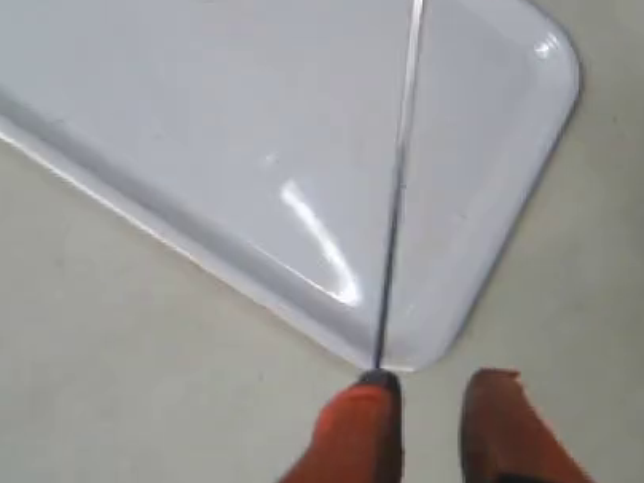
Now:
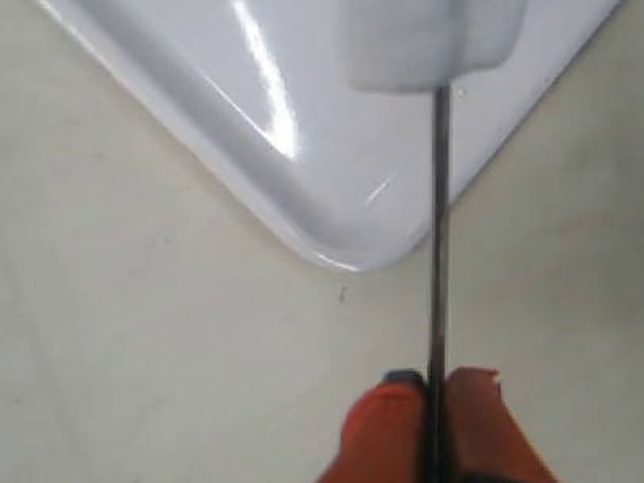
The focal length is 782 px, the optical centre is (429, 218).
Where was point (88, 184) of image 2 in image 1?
[191, 346]
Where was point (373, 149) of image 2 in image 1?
[399, 274]
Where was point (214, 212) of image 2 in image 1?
[287, 348]
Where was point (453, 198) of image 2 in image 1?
[475, 295]
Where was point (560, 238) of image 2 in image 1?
[575, 312]
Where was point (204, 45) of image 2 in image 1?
[256, 228]
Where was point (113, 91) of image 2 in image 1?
[198, 275]
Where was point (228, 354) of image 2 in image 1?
hidden
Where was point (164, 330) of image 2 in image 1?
[268, 448]
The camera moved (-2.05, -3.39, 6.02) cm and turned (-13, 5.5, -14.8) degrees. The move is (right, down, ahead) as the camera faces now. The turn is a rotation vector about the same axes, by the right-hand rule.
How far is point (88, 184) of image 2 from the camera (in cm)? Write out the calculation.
Same point in image 1: (191, 346)
Lens distortion: small
Corrected for the turn = (191, 346) rotated by (13, -5.5, 14.8) degrees = (105, 93)
Shift in y = 93 - 184 = -91 px
Pixels from centre = 93 - 218 = -125 px
Depth = (focal length · move down - pixels from centre · move ahead) / shift = (782 · (-3.39) - (-125) · 6.02) / (-91) = (-2650.98 - (-752.5)) / (-91) = -1898.48 / (-91) = 20.9 cm
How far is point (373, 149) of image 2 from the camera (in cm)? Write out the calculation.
Same point in image 1: (399, 274)
Lens distortion: small
Corrected for the turn = (399, 274) rotated by (13, -5.5, 14.8) degrees = (333, 77)
Shift in y = 77 - 149 = -72 px
Pixels from centre = 77 - 218 = -141 px
Depth = (focal length · move down - pixels from centre · move ahead) / shift = (782 · (-3.39) - (-141) · 6.02) / (-72) = (-2650.98 - (-848.82)) / (-72) = -1802.16 / (-72) = 25.0 cm
